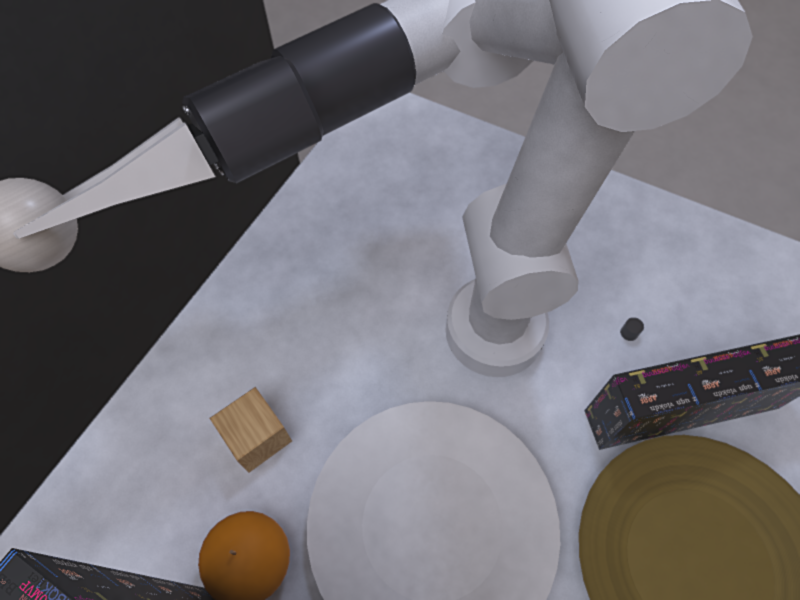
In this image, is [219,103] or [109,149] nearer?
[219,103]

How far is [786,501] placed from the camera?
19.99 inches

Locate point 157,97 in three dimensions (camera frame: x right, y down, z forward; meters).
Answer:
(-0.275, -0.230, 0.687)

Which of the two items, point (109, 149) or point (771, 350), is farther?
point (109, 149)

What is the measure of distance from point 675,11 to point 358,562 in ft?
1.448

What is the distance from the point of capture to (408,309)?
617mm

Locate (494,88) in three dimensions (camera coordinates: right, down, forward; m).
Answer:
(0.276, -0.618, 1.768)

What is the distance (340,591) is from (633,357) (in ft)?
1.128

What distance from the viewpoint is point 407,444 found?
54.2cm

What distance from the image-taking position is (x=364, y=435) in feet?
1.763

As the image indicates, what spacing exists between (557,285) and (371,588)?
0.927ft

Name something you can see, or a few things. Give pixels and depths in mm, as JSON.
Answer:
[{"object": "box", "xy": [696, 392], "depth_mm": 475}, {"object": "plate", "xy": [432, 511], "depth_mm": 518}]

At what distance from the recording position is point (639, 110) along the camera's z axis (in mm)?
296

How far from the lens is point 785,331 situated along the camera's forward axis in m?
0.601

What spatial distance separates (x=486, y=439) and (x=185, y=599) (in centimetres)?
27.1

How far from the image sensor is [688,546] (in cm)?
50.4

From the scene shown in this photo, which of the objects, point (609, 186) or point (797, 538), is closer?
point (797, 538)

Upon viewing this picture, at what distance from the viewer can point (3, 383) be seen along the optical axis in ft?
2.176
